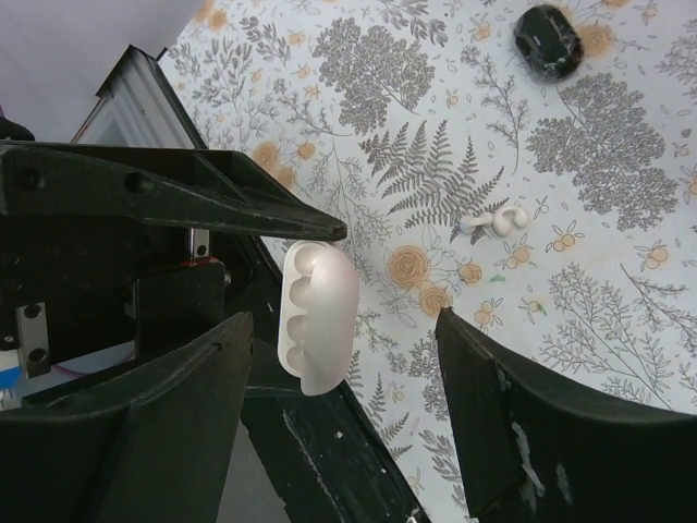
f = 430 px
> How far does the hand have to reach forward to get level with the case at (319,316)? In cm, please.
~1.5 centimetres
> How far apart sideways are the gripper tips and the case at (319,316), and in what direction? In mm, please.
11 millimetres to the left
